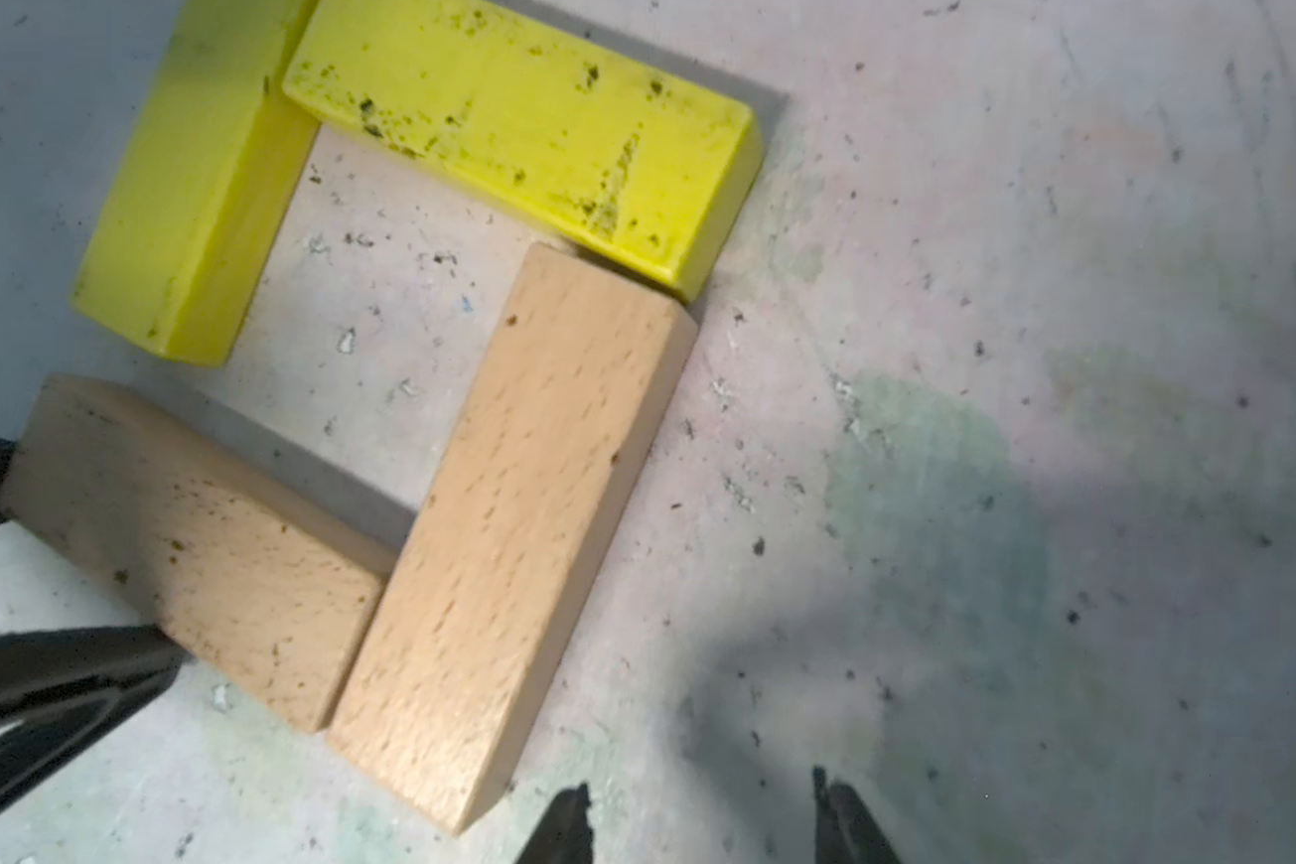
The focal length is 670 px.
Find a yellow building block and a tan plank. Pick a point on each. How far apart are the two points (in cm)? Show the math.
Yellow building block: pixel (615, 152), depth ≈ 11.3 cm
Tan plank: pixel (569, 396), depth ≈ 11.2 cm
Difference in the image plane ≈ 3.9 cm
Depth difference = 11.3 - 11.2 = 0.1 cm
Straight-line distance = sqrt(difference in the image plane^2 + depth difference^2) = sqrt(3.9^2 + 0.1^2) = 3.9 cm
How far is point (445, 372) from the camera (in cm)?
13.4
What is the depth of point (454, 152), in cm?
12.0
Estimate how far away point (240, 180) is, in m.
0.134
